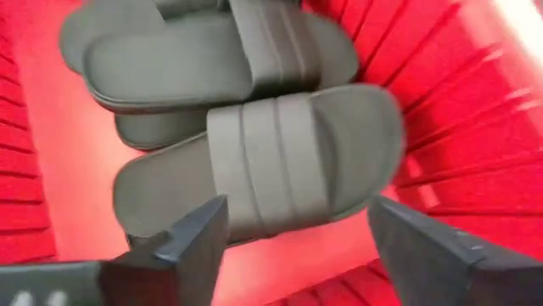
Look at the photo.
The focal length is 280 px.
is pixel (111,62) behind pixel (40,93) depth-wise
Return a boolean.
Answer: False
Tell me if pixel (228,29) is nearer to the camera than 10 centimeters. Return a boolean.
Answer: False
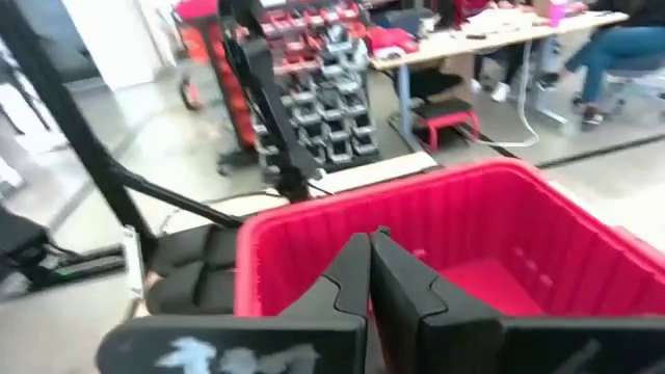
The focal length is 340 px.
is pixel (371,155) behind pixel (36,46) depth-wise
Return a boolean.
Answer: True
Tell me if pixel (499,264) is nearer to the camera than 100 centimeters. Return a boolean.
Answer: True
